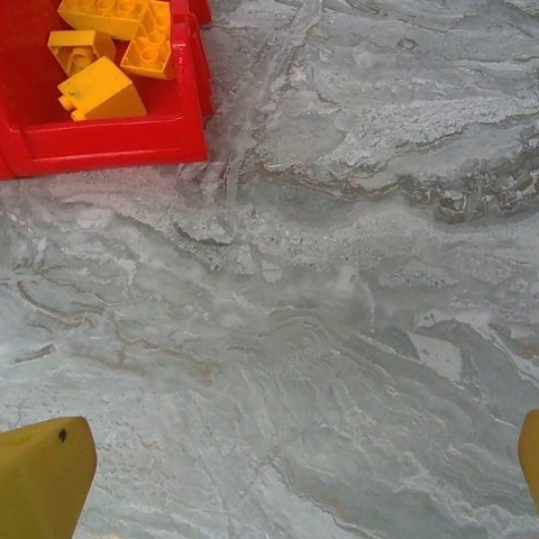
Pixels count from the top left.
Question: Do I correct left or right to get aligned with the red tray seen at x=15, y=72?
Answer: left

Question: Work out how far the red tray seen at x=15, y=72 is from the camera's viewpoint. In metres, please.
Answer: 0.26

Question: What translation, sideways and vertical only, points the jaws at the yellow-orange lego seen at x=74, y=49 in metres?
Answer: left by 0.16 and up by 0.08

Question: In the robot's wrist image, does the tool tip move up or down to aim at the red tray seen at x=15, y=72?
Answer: up

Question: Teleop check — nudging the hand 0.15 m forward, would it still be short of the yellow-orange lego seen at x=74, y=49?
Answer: Yes.

